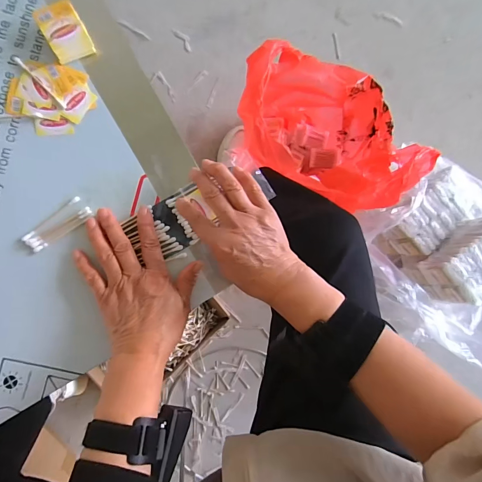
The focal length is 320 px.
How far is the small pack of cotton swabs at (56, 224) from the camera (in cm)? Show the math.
Edges: (29, 248), (86, 204)
Physical size ~ 7.9 cm
Apparent size = sqrt((86 - 29)**2 + (248 - 204)**2) = 72 px
Distance from the camera = focal length * physical size / apparent size = 320 * 7.9 / 72 = 35.1 cm
